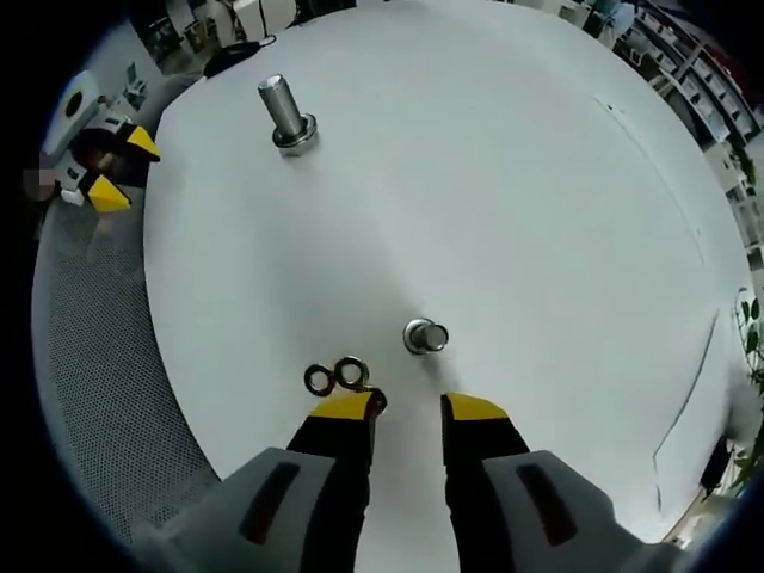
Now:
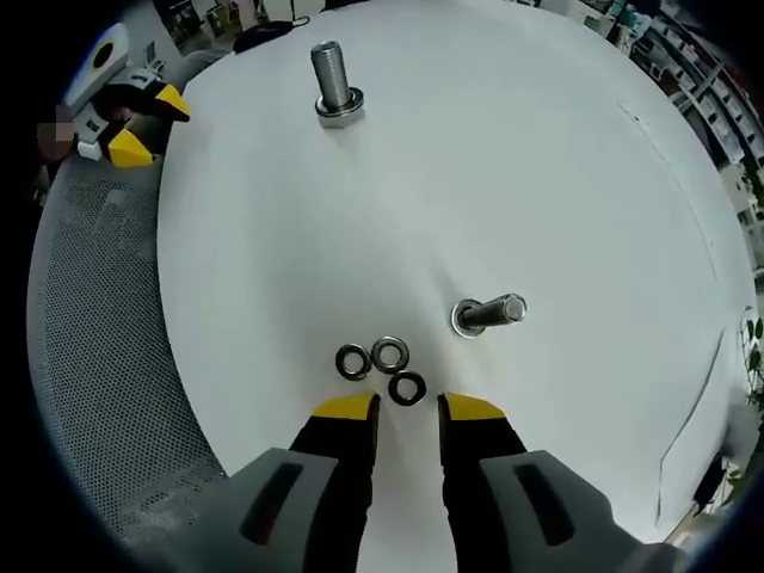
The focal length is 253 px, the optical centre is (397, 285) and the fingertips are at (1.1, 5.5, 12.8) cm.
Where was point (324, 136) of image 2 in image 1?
[283, 164]
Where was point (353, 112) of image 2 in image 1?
[308, 140]
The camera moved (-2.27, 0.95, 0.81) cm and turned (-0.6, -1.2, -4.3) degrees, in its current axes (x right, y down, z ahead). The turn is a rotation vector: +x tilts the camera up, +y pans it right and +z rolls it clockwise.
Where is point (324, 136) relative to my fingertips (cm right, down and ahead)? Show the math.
Match in image 1: (283, 164)
Lens distortion: too large to triangulate
Depth by eye: about 15.9 cm
Right of the camera: about -5.4 cm
Down from the camera: about -11.1 cm
From the fingertips = (right, down, depth) - fingertips = (-5.4, -11.1, 15.9) - (1.1, 5.5, 12.8) = (-6.5, -16.6, 3.1) cm
Between the fingers? no
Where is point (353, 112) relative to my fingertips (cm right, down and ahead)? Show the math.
Match in image 1: (308, 140)
Lens distortion: too large to triangulate
Depth by eye: about 14.9 cm
Right of the camera: about -3.1 cm
Down from the camera: about -12.4 cm
From the fingertips = (right, down, depth) - fingertips = (-3.1, -12.4, 14.9) - (1.1, 5.5, 12.8) = (-4.2, -17.9, 2.1) cm
Between the fingers? no
